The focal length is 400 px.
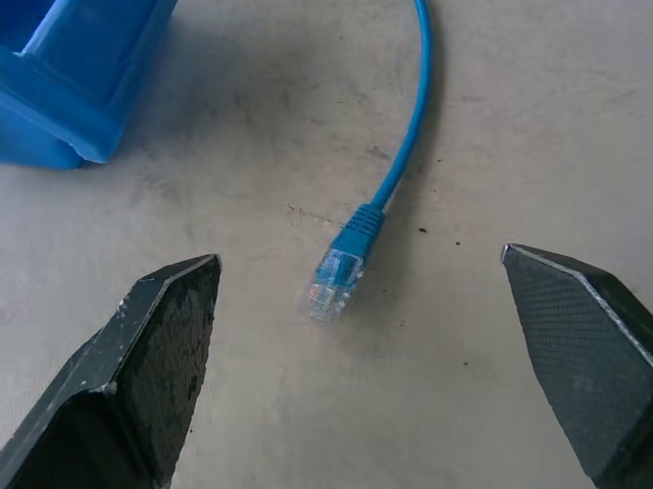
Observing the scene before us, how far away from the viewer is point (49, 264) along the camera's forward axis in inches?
4.82

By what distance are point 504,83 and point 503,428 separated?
131 millimetres

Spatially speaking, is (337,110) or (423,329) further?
(337,110)

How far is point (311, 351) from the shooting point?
0.371 ft

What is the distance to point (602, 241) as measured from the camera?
0.130 metres

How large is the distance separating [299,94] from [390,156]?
4.5 centimetres

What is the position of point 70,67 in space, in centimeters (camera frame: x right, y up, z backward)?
(-6.9, 4.8, -10.8)

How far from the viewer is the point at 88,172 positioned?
0.458 ft

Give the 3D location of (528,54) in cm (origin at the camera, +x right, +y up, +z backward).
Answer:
(8.5, 8.2, -17.1)

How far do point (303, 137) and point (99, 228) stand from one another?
76mm

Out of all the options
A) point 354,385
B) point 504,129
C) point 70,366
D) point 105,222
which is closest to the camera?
point 70,366

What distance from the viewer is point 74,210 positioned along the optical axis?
5.19 inches

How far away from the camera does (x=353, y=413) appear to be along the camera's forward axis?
0.348 ft

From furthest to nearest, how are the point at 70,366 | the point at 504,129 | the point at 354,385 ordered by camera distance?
1. the point at 504,129
2. the point at 354,385
3. the point at 70,366

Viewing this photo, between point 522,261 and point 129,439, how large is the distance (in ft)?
0.274

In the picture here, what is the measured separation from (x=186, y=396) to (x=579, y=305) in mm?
74

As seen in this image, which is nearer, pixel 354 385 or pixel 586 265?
pixel 586 265

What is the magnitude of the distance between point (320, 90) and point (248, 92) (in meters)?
0.028

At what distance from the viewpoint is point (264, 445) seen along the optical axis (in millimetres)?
102

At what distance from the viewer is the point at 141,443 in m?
0.061

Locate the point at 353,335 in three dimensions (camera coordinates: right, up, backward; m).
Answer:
(0.007, -0.026, -0.115)

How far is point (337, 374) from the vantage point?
0.111 meters

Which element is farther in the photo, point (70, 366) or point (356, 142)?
point (356, 142)
